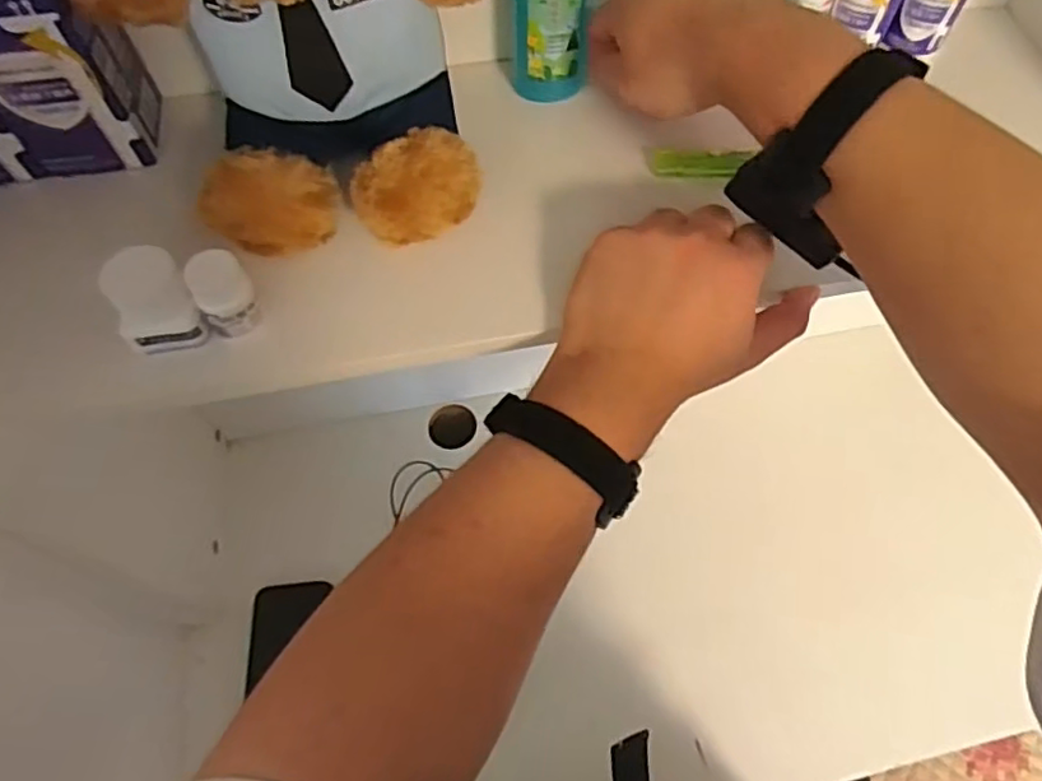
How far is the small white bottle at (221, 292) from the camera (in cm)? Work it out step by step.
Edge pixels: (202, 250), (243, 334)
Physical size ≈ 4.7 cm
Apparent size = √((243 - 202)² + (334 - 250)²) = 93 px
Focal length ≈ 750 px
Distance = focal length · physical size / apparent size = 750 · 4.7 / 93 = 37.9 cm
